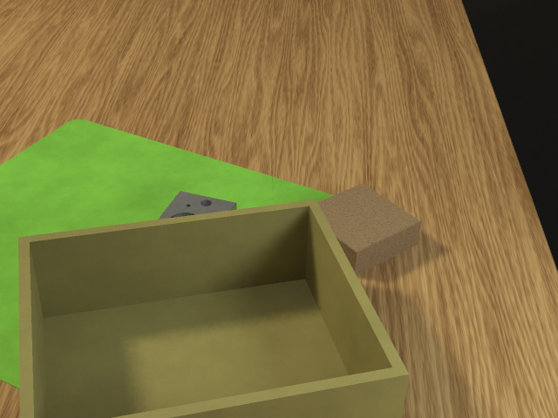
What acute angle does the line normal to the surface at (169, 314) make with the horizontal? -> 90°
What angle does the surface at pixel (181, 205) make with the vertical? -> 89°
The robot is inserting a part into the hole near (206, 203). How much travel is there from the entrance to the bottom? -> 0.5 centimeters
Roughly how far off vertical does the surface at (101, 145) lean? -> 90°
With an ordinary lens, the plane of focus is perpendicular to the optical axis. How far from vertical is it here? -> 35°
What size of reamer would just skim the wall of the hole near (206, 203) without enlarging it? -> 1.0 centimeters
